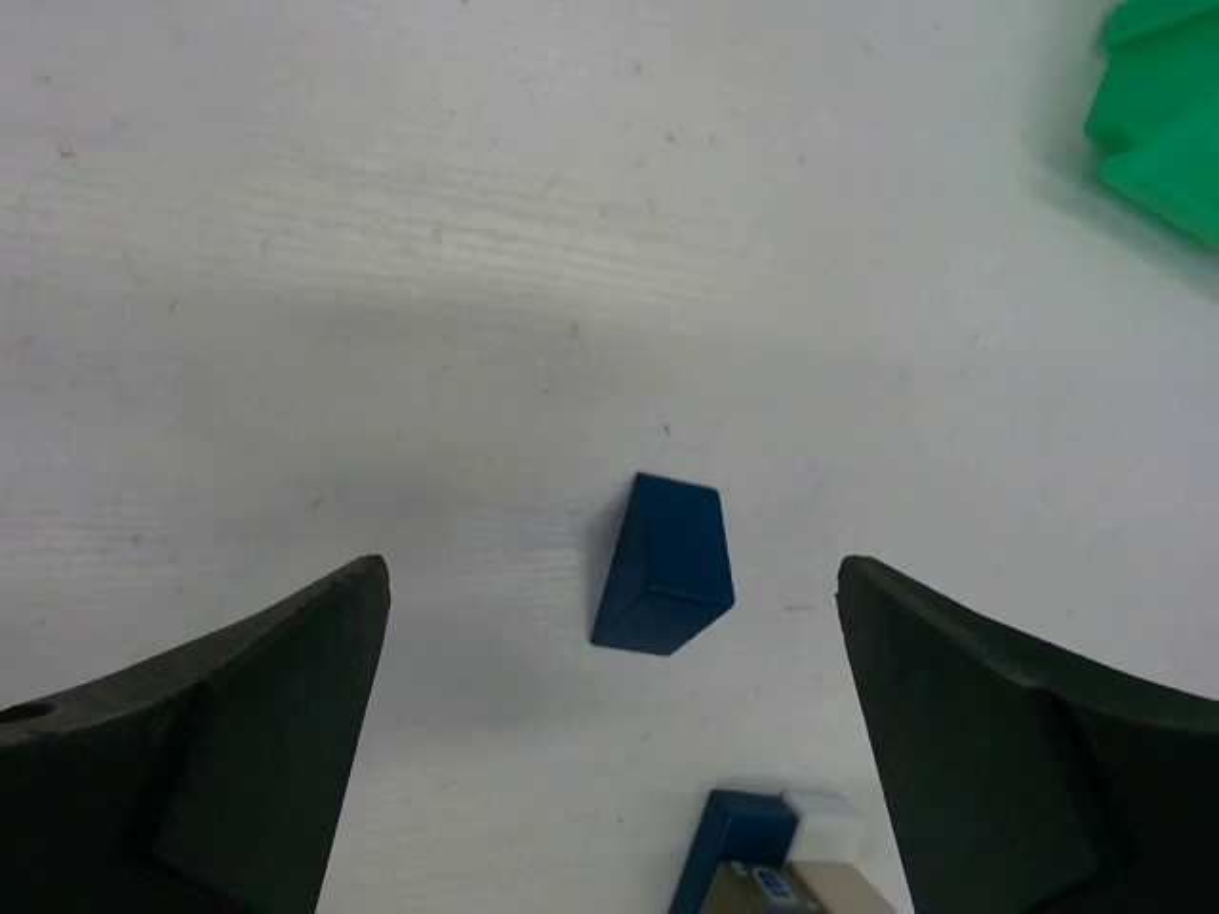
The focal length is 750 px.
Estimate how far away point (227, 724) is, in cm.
8.7
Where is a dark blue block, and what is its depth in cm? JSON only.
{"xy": [667, 591], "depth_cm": 20.6}
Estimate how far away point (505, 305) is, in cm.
19.8
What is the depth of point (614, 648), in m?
0.234
